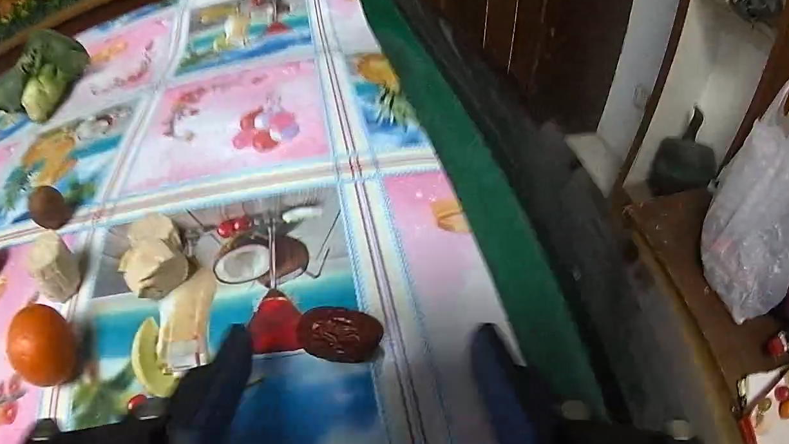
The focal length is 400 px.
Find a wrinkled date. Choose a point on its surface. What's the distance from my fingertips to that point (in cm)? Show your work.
Where the fingertips would meet: at (363, 340), depth ≈ 12.9 cm
Wrinkled date: at (333, 334), depth ≈ 12.1 cm
Ahead = object depth − fingertip depth = 12.1 − 12.9 = -0.8 cm
Right of the fingertips ≈ -0.9 cm
Down from the fingertips ≈ -0.4 cm
Straight-line distance = √(ahead² + right² + down²) = √((-0.8)² + (-0.9)² + (-0.4)²) = 1.3 cm
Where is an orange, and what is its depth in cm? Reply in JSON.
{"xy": [40, 339], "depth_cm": 10.7}
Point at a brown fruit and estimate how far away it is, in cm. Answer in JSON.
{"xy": [47, 209], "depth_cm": 16.7}
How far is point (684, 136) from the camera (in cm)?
84.8
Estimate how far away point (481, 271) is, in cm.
15.0
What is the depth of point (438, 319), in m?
0.14
